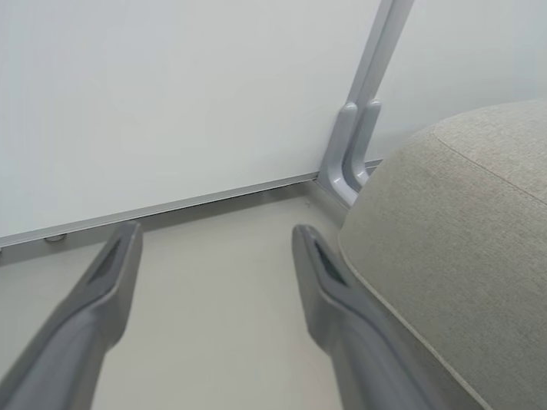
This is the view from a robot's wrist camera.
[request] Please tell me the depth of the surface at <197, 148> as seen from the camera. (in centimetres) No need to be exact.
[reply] 61
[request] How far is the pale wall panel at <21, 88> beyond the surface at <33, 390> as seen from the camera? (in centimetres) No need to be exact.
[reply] 35
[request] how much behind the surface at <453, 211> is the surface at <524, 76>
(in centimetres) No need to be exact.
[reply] 65
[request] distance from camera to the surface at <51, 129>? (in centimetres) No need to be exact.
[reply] 45
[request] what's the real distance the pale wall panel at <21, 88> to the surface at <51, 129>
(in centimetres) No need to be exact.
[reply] 6
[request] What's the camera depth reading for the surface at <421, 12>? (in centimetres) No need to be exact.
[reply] 72
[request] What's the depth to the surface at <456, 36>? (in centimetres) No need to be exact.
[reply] 82
